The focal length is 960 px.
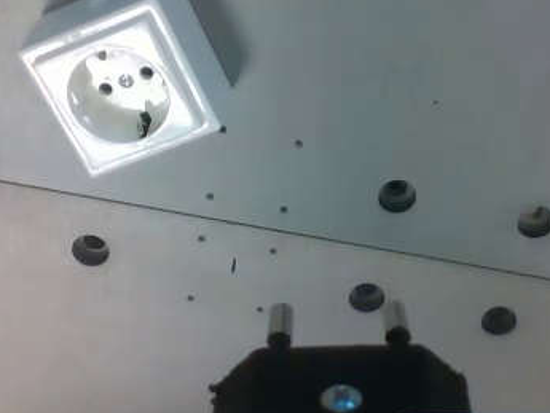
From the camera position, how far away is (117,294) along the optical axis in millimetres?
496

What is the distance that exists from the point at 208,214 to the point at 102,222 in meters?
0.051

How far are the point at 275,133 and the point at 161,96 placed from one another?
0.067 meters

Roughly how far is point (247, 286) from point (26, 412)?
5.71 inches

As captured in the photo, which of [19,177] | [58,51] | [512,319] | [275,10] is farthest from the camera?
[512,319]

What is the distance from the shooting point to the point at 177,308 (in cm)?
49.9

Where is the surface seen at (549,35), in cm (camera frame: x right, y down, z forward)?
(12.0, -7.5, 42.3)

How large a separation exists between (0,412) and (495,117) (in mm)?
304

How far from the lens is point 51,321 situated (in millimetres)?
505

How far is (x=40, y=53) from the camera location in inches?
15.25

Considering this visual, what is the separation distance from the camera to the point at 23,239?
48.3 cm

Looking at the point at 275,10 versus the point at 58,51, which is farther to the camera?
the point at 275,10

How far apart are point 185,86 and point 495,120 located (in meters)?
0.147

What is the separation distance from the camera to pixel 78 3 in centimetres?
41.4

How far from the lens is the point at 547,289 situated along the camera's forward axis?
0.487m

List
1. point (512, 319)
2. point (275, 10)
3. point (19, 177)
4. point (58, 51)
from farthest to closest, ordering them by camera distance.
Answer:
1. point (512, 319)
2. point (19, 177)
3. point (275, 10)
4. point (58, 51)

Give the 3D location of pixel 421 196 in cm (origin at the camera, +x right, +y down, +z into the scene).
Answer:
(7.0, -0.5, 46.4)

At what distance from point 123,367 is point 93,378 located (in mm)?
18

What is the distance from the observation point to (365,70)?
17.05 inches

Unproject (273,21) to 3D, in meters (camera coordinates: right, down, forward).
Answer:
(-0.001, -0.081, 0.423)

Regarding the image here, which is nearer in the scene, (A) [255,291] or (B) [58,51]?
(B) [58,51]

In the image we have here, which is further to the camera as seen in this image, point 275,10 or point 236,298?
point 236,298

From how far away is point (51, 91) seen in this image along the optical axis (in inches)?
15.46
